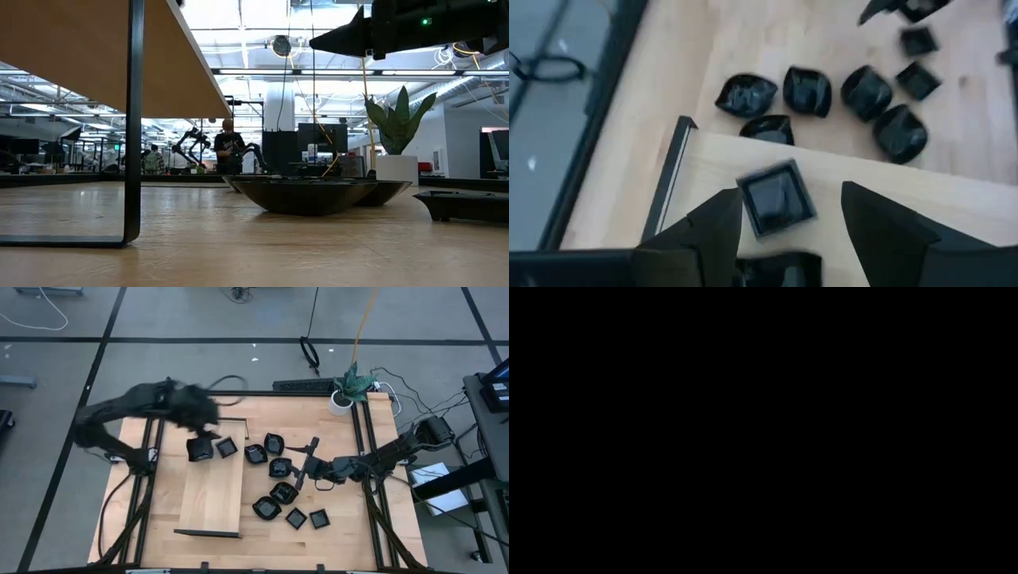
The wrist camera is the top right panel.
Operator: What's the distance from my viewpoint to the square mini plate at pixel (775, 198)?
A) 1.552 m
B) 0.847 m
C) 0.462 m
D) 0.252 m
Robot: D
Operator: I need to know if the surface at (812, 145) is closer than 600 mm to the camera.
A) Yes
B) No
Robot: A
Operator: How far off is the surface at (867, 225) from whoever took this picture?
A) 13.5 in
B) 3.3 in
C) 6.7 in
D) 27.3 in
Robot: B
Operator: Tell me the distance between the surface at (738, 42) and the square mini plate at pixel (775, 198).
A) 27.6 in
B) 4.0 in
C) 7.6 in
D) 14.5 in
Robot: D
